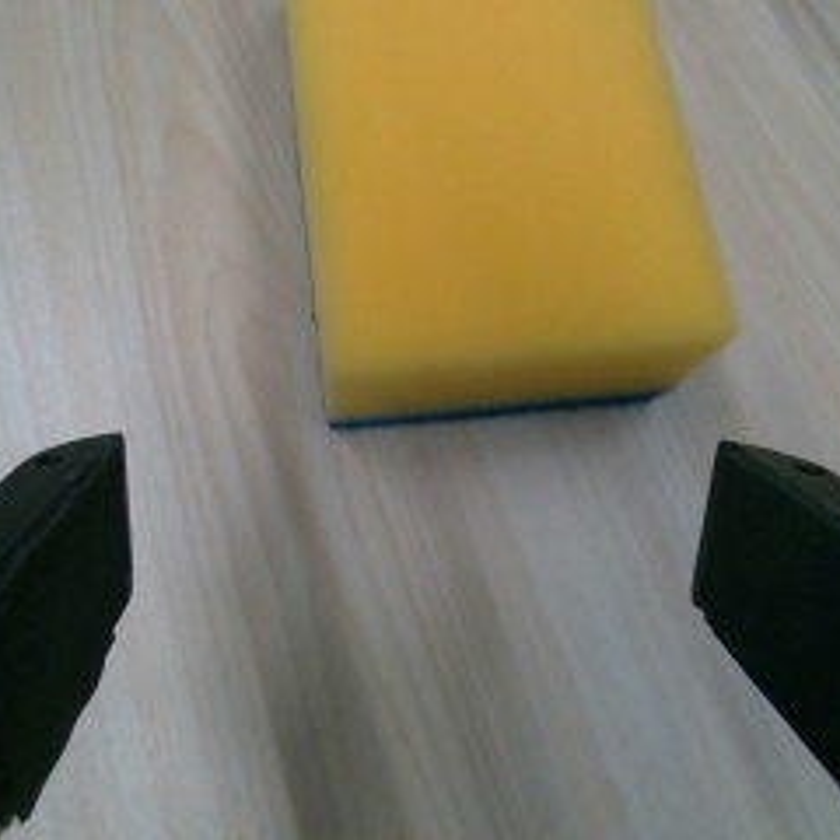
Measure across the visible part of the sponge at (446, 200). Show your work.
Actual span ≈ 6.8 cm
Edges: (305, 214), (695, 176)
Span in the image = √((695 − 305)² + (214 − 176)²) = 392 px
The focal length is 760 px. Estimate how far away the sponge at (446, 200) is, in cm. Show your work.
Depth = focal length × actual span ÷ span in the image = 760 × 6.8 ÷ 392 = 13.2 cm
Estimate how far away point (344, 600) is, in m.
0.145
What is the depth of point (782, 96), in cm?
17.8
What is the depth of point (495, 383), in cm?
13.3
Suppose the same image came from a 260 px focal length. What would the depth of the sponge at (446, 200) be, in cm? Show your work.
Depth = focal length × actual span ÷ span in the image = 260 × 6.8 ÷ 392 = 4.5 cm
